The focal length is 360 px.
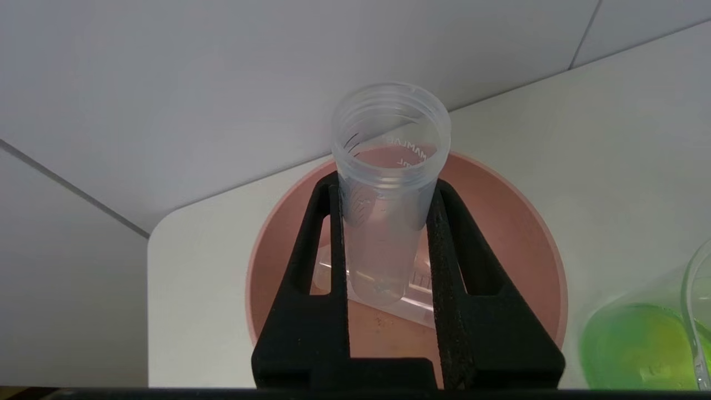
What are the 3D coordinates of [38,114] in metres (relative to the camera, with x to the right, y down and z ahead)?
(-0.162, -0.043, 0.183)

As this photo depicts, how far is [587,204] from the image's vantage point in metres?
0.253

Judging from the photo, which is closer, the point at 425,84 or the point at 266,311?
the point at 266,311

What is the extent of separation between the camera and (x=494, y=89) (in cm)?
30.9

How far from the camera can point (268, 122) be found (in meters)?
0.251

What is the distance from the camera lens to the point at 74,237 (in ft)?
0.875

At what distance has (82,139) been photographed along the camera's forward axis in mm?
204

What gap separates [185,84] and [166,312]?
0.166 metres

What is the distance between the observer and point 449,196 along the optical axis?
110mm

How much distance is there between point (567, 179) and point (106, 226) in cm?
35.0

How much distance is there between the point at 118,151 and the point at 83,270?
0.492 feet

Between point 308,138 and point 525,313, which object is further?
point 308,138

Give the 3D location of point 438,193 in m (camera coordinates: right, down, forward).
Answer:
(0.028, -0.001, 0.114)

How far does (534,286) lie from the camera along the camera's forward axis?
0.539 ft

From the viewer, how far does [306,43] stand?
0.690 feet

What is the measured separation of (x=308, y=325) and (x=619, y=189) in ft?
0.898

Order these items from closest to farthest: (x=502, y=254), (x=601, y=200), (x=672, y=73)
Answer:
(x=502, y=254) → (x=601, y=200) → (x=672, y=73)

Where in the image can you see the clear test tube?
[389, 183]
